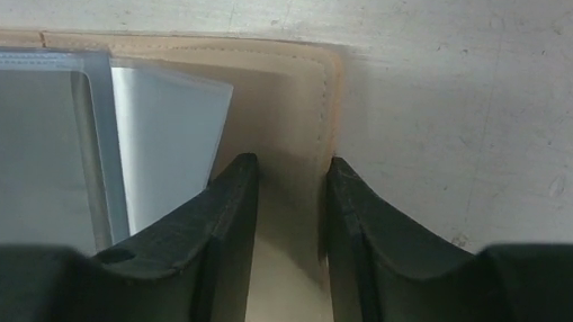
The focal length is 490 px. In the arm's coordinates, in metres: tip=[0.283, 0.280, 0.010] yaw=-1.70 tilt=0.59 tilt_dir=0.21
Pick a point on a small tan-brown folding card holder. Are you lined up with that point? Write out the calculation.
Small tan-brown folding card holder: pixel (284, 75)
Where the gripper would land: (290, 163)
Offset right in the picture ≈ -0.002 m
Offset up in the picture ≈ 0.028 m
Picture right, in the arm's axes = (cos(yaw), sin(yaw)) = (cos(-1.70), sin(-1.70)) = (-0.129, -0.992)
Picture up, in the arm's axes = (-sin(yaw), cos(yaw)) = (0.992, -0.129)
Move = offset right × picture right + offset up × picture up = -0.002 × (-0.129, -0.992) + 0.028 × (0.992, -0.129) = (0.028, -0.002) m
New position = tip + move = (0.283, 0.280) + (0.028, -0.002) = (0.311, 0.278) m
Length of the move = √(0.028² + (-0.002)²) = 0.028 m
Lined up (within 0.02 m)? 0.028 ≥ 0.02, so no
